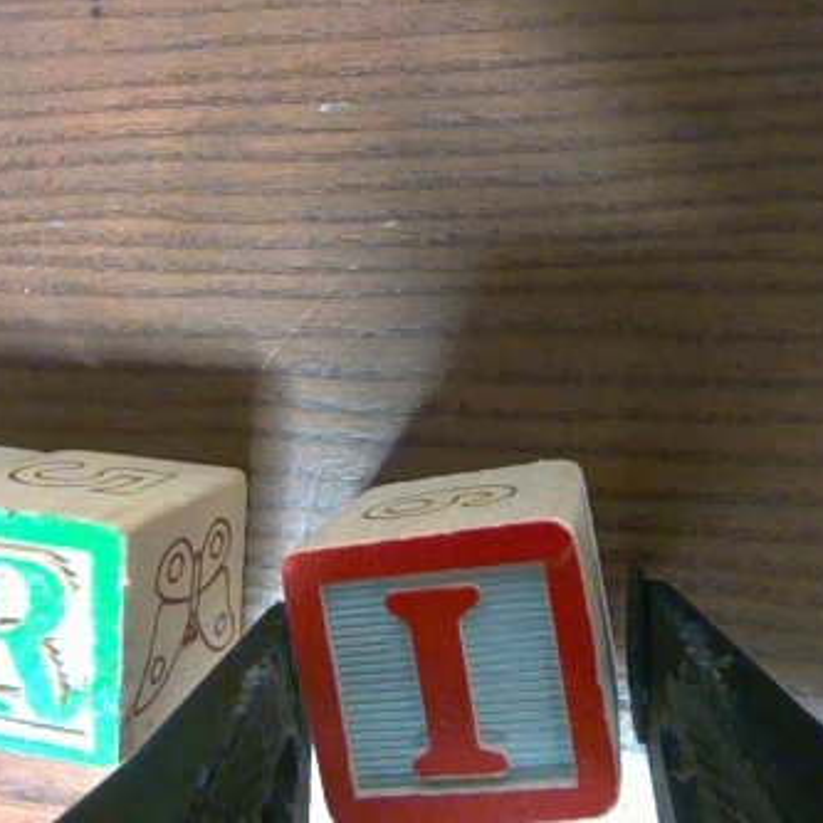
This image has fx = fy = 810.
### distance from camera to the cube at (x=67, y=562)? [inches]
3.4 inches

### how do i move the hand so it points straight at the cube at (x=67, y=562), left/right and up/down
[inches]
left: 1.6 inches, up: 0.7 inches

